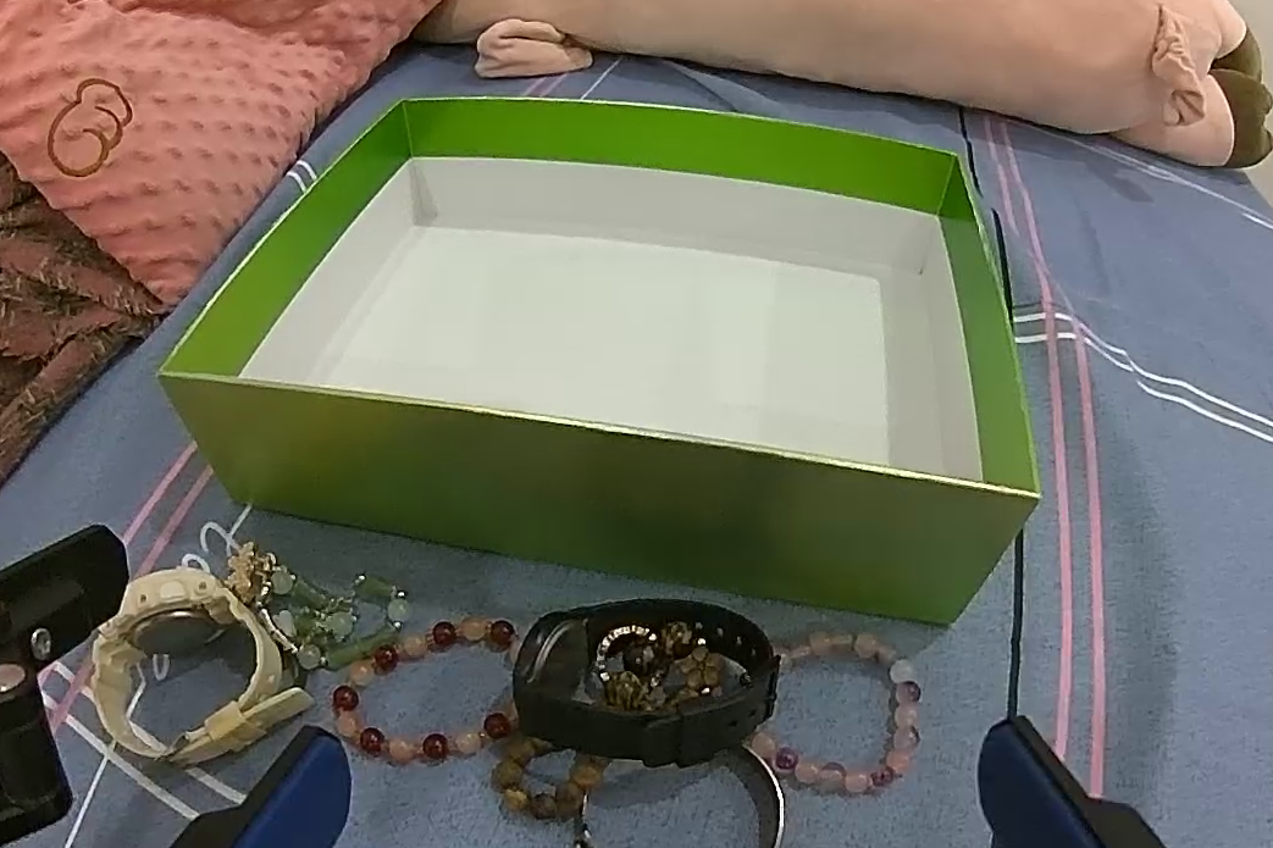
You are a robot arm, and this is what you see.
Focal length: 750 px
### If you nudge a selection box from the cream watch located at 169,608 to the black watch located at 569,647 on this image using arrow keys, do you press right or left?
Right

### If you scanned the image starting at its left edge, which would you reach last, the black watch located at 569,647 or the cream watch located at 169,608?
The black watch

